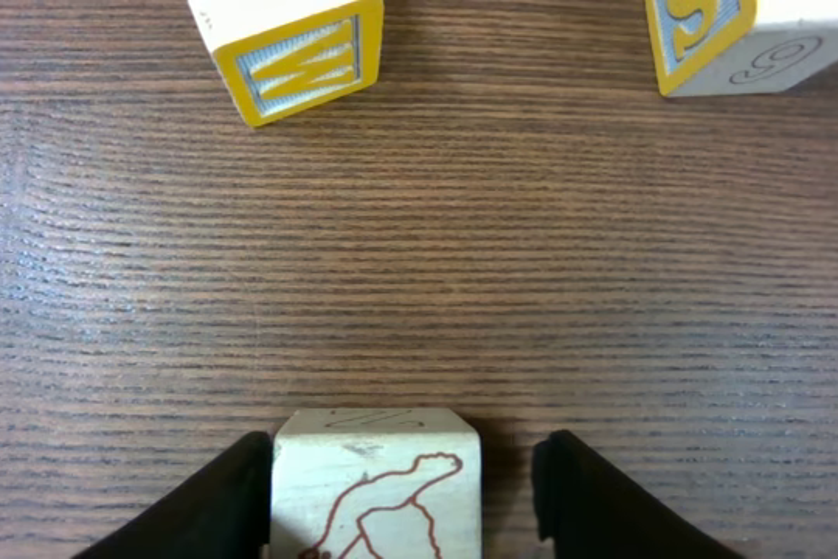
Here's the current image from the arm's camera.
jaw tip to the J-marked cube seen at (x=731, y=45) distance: 9.9 cm
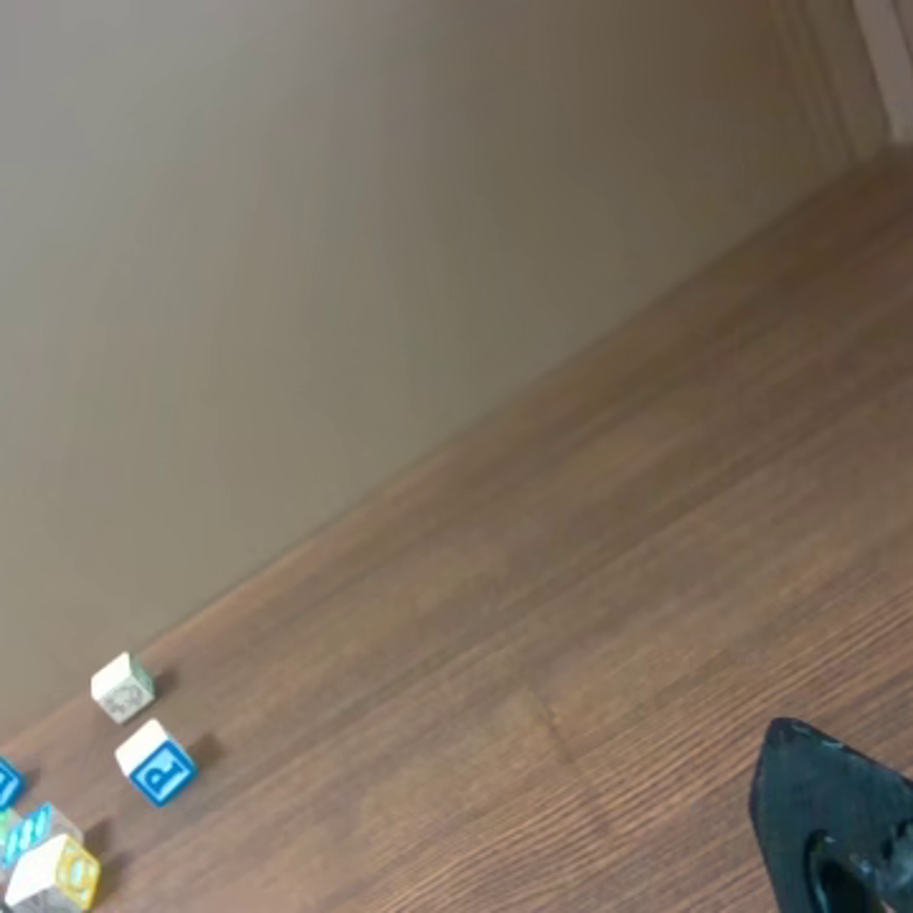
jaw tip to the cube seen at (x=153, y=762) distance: 39.7 cm
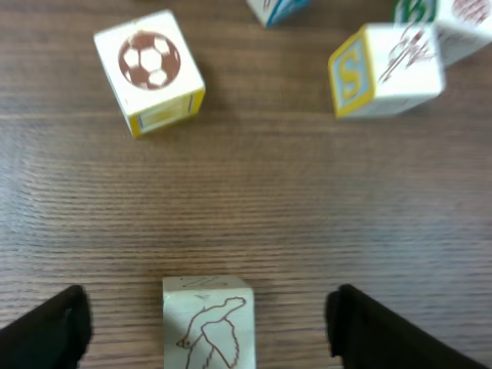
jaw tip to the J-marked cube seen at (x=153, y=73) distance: 7.7 cm
